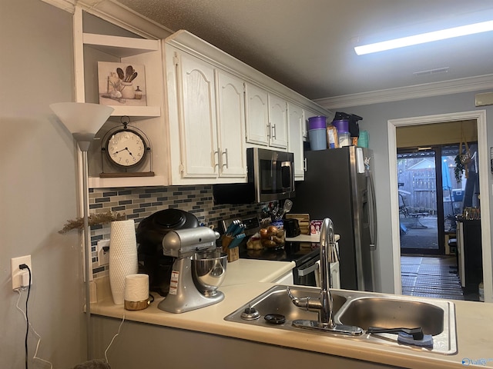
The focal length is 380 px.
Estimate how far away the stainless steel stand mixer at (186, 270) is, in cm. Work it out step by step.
Opposite edges: (193, 227), (193, 310)
Real size ≈ 34.9 cm
Apparent size = 310 − 227 = 83 px
Distance = focal length × real size / apparent size = 380 × 34.9 / 83 = 159.8 cm
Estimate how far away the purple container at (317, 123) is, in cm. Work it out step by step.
Opposite edges: (307, 122), (326, 123)
Real size ≈ 17.4 cm
Apparent size = √((326 − 307)² + (123 − 122)²) = 19 px
Distance = focal length × real size / apparent size = 380 × 17.4 / 19 = 348.0 cm
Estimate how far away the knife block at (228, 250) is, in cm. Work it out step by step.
Opposite edges: (223, 235), (236, 260)
Real size ≈ 18.9 cm
Apparent size = √((236 − 223)² + (260 − 235)²) = 28 px
Distance = focal length × real size / apparent size = 380 × 18.9 / 28 = 256.5 cm
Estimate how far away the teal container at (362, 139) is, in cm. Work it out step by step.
Opposite edges: (363, 130), (362, 147)
Real size ≈ 18.1 cm
Apparent size = √((363 − 362)² + (147 − 130)²) = 17 px
Distance = focal length × real size / apparent size = 380 × 18.1 / 17 = 404.6 cm
